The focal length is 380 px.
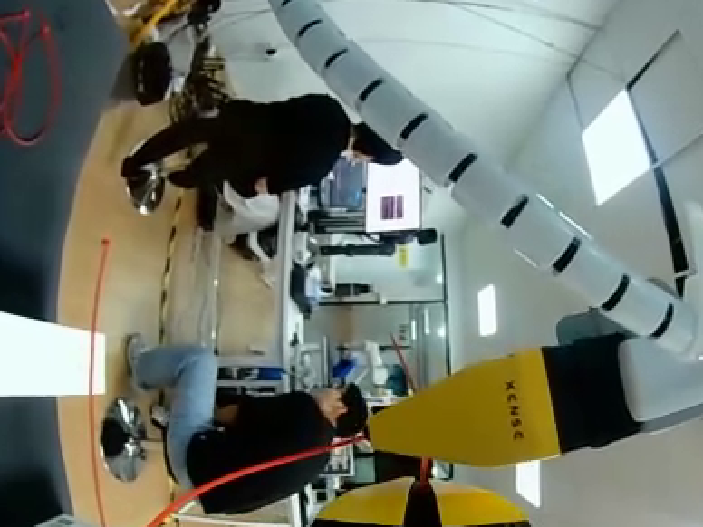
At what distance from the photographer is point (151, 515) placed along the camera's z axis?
1.401 meters

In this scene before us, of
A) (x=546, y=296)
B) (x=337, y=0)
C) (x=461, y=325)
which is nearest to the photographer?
(x=337, y=0)

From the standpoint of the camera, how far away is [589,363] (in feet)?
0.245

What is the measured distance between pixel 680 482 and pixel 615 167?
188.3cm

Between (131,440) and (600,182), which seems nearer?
(131,440)

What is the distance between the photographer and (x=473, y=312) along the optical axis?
16.762ft

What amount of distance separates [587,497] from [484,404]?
9.507 feet

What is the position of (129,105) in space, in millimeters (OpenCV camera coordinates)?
(-1083, -771, 1491)

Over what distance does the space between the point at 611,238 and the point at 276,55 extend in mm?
2603

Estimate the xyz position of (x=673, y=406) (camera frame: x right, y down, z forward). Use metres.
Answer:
(0.072, 0.031, 0.060)

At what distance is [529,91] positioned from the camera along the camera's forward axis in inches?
107.14

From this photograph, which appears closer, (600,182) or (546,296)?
(600,182)

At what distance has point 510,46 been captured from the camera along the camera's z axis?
2.266 meters

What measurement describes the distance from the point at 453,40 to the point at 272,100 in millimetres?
1506

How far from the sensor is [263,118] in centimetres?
127.8

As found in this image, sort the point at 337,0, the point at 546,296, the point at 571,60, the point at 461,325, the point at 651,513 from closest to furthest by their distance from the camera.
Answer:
the point at 651,513 < the point at 337,0 < the point at 571,60 < the point at 546,296 < the point at 461,325

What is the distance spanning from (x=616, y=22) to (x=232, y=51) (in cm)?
258.3

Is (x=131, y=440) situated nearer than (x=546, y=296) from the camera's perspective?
Yes

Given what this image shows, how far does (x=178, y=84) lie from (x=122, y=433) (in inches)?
67.90

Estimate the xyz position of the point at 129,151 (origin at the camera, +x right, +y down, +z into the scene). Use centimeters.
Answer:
(-107.6, -55.9, 155.4)

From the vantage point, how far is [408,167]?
238.6 centimetres

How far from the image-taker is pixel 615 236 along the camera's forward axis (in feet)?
6.428

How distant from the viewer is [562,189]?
8.797ft
